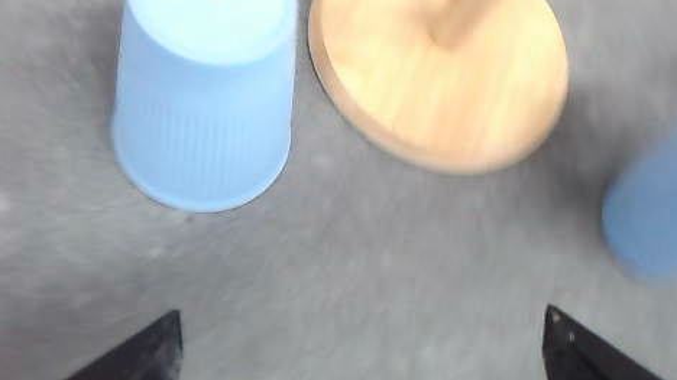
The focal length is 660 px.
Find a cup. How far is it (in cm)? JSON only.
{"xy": [206, 61], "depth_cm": 22.6}
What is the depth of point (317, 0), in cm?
36.2
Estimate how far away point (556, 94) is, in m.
0.37
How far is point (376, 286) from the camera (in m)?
0.32
